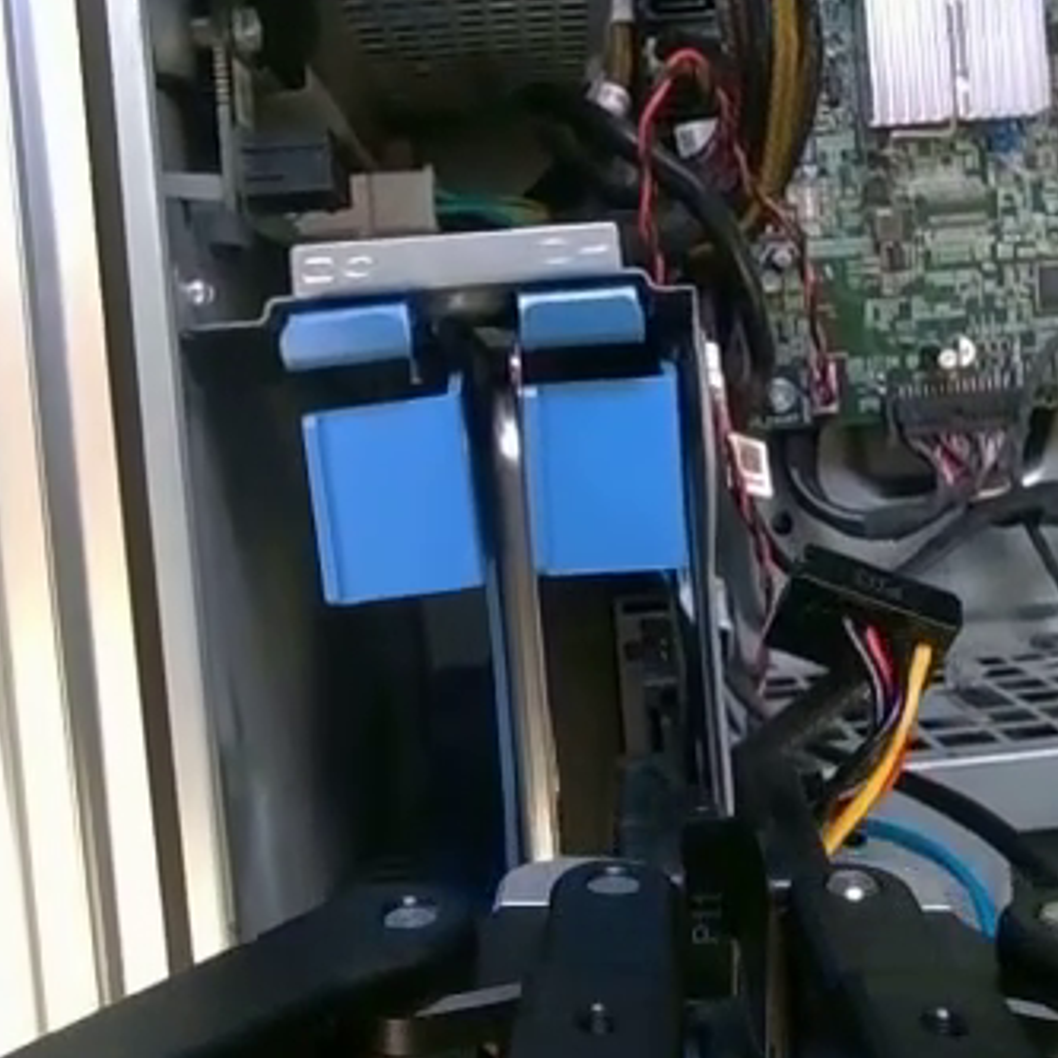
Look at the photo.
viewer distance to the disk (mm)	172
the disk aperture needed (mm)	21
